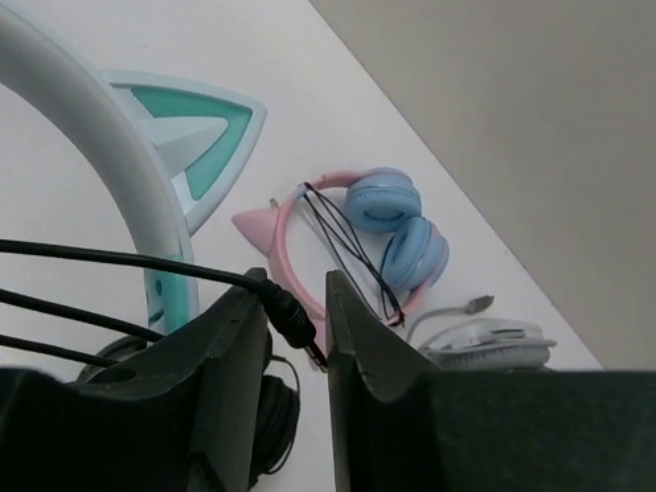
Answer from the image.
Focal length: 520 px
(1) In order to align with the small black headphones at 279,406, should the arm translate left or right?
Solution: Left.
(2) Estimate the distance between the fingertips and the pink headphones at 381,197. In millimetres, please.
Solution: Approximately 416 millimetres.
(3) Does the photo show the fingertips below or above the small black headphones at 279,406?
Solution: Above.
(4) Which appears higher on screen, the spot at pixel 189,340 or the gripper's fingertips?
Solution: The gripper's fingertips.
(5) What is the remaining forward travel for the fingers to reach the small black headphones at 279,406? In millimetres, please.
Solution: Approximately 56 millimetres.
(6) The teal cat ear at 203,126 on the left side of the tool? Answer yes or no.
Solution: Yes.
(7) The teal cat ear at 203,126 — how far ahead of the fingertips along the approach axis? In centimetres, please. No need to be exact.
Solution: Approximately 4 centimetres.
